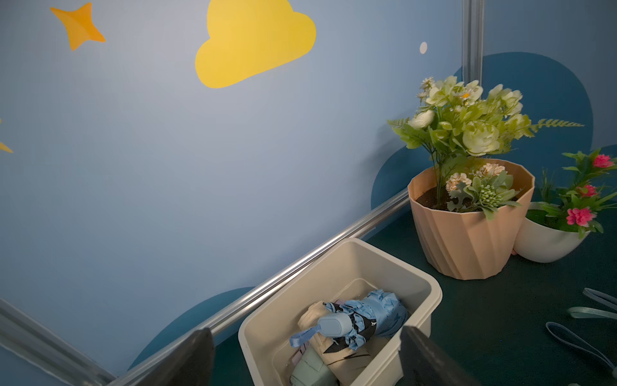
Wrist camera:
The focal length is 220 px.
* **real distance the spot at <254, 370> to the spot at <472, 235>:** 40 centimetres.
* **point-to-point distance the spot at <205, 261>–the spot at <528, 130>:** 61 centimetres.
* **closer one (the spot at <472, 235>, the spot at <357, 268>):** The spot at <472, 235>.
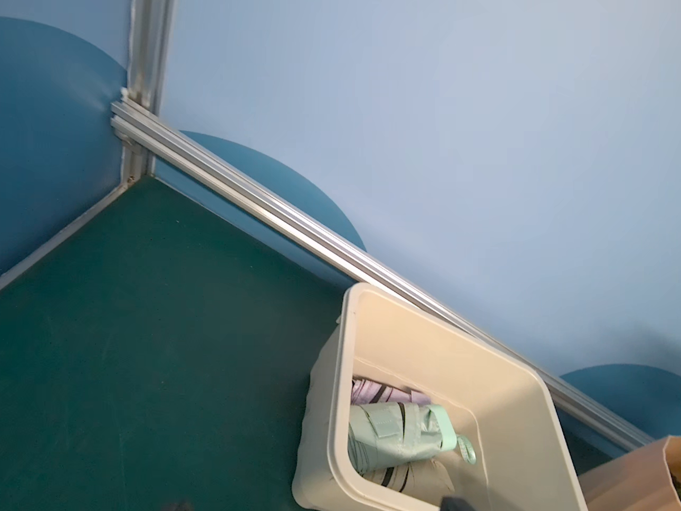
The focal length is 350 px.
* **real distance the spot at <665, 269> to the spot at <447, 50>:** 37 centimetres.
* **point-to-point distance the spot at <60, 371>–the spot at <475, 271>:** 51 centimetres.
* **closer one (the spot at <447, 50>, the spot at <60, 371>):** The spot at <60, 371>.
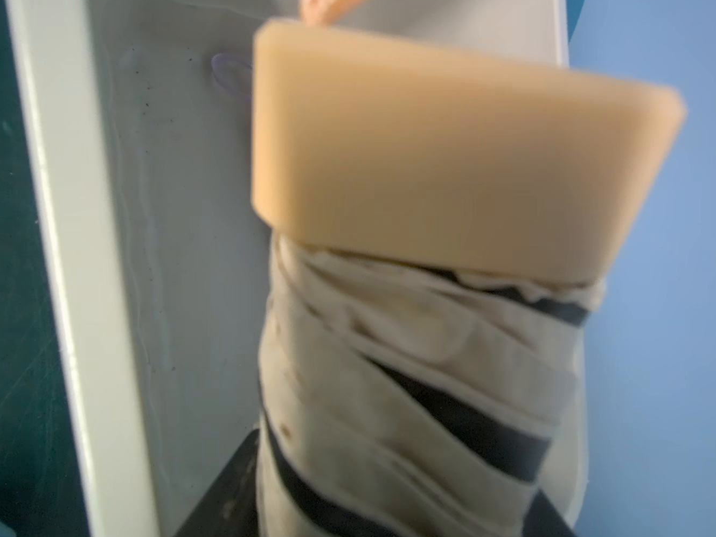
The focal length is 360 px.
* **real distance the spot at <80, 336> to the spot at <660, 37>:** 36 centimetres.
* **point-to-point distance the spot at <89, 55>–the spot at <480, 496>:** 10 centimetres.
* **closer one (the spot at <80, 336>, the spot at <657, 279>):** The spot at <80, 336>.
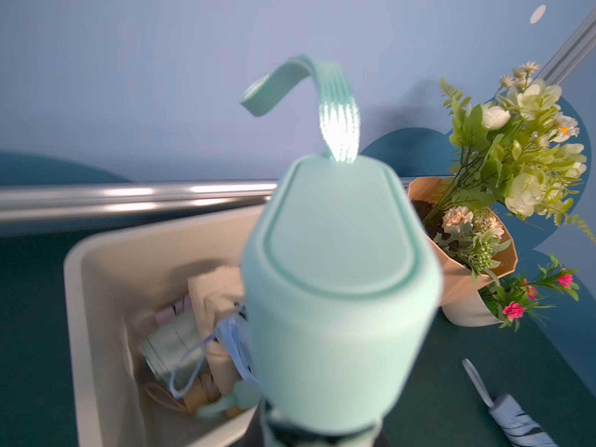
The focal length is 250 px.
* **real distance the spot at <224, 63> to the spot at <452, 231>:** 36 centimetres.
* **point-to-point distance the spot at <444, 261>–the spot at <579, 347>:** 56 centimetres.
* **closer one (the spot at <535, 65>, the spot at <579, 347>):** The spot at <535, 65>.
